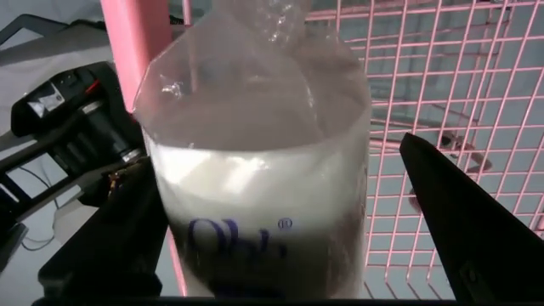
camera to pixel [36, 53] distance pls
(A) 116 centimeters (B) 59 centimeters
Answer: (B) 59 centimeters
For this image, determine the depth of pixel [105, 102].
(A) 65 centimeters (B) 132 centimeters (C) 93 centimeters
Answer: (A) 65 centimeters
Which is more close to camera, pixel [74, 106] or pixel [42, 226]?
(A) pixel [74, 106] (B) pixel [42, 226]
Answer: (A) pixel [74, 106]
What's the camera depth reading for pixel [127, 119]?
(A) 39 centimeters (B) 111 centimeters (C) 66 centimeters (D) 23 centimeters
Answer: (C) 66 centimeters
